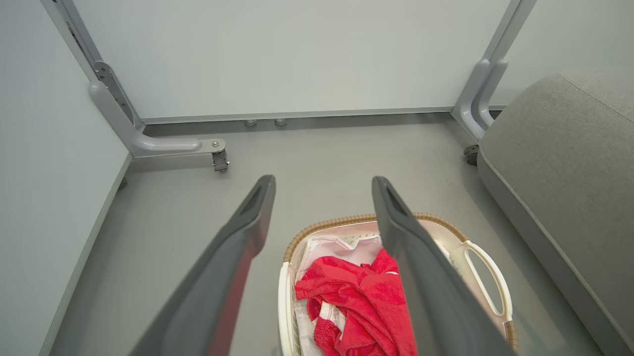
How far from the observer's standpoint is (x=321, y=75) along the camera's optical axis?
626 millimetres

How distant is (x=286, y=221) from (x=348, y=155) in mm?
278

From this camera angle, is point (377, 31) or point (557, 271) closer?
point (557, 271)

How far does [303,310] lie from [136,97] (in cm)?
62.2

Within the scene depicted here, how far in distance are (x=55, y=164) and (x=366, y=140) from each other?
69.4cm

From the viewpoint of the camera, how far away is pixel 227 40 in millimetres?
527

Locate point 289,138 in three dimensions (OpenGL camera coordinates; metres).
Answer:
(-0.089, 0.097, -0.739)

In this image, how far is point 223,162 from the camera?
596mm

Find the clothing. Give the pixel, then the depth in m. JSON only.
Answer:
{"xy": [357, 301], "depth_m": 0.315}

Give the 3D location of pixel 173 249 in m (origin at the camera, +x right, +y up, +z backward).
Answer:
(-0.300, -0.165, -0.493)

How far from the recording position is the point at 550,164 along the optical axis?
0.423 meters

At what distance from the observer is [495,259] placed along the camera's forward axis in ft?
1.712

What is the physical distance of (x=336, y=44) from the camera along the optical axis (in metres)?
0.574

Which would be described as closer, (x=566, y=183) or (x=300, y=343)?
(x=300, y=343)

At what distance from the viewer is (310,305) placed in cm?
35.6

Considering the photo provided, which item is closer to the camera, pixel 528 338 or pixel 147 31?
pixel 528 338

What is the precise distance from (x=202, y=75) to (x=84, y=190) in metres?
0.340

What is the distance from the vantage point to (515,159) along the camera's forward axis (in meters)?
0.491
